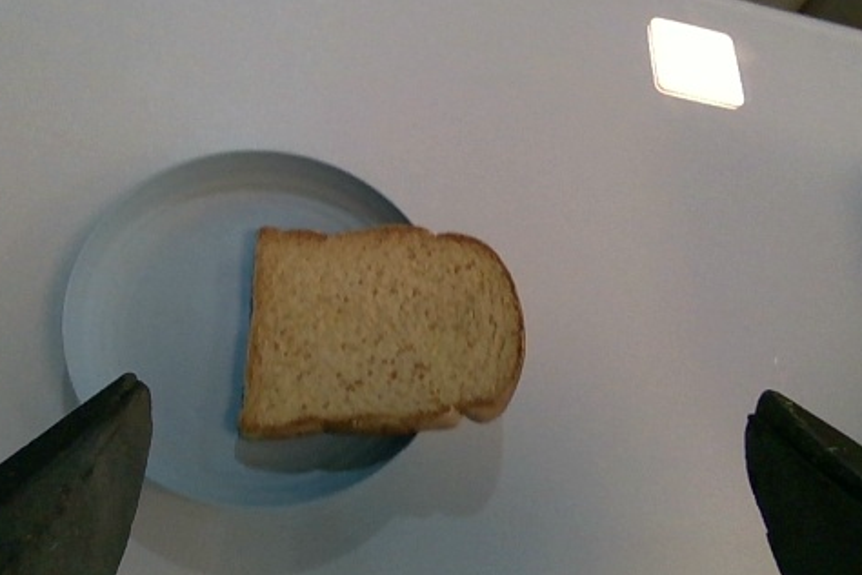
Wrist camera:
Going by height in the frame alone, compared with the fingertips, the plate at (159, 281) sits higher.
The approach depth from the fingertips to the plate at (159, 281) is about 25.5 cm.
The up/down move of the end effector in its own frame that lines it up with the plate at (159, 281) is 13.9 cm down.
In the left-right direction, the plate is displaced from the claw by 12.7 cm left.
